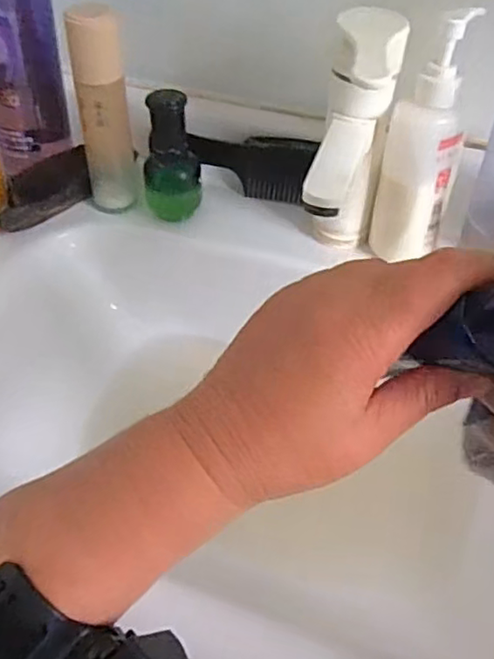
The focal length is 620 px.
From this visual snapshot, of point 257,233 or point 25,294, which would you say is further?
point 257,233

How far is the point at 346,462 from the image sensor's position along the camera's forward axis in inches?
9.80

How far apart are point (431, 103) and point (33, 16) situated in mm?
319

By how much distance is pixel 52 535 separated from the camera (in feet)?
0.753

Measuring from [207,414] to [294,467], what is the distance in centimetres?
4.0

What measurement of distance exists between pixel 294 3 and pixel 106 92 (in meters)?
0.181

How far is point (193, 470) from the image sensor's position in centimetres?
23.7

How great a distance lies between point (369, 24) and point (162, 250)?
25.2 cm

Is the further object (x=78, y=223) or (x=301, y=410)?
(x=78, y=223)

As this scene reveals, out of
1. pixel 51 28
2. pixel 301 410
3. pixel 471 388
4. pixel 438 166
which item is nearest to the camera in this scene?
pixel 301 410

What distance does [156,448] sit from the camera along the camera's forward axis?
0.243m

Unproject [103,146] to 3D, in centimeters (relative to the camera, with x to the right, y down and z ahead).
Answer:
(-12.1, -15.5, 52.1)

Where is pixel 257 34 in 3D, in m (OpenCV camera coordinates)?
(0.009, -0.257, 0.535)

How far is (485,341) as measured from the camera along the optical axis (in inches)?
9.82

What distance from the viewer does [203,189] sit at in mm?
568

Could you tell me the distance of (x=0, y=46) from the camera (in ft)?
1.578

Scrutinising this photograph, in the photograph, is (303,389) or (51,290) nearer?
(303,389)

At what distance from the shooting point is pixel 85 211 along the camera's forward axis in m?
0.558

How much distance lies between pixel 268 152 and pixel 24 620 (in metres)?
0.445

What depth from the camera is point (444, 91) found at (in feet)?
1.407

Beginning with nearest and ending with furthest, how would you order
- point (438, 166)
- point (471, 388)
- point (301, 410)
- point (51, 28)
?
point (301, 410) < point (471, 388) < point (438, 166) < point (51, 28)

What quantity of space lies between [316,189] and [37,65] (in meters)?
0.273

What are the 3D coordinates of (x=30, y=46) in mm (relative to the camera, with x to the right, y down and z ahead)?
(-176, -229, 500)
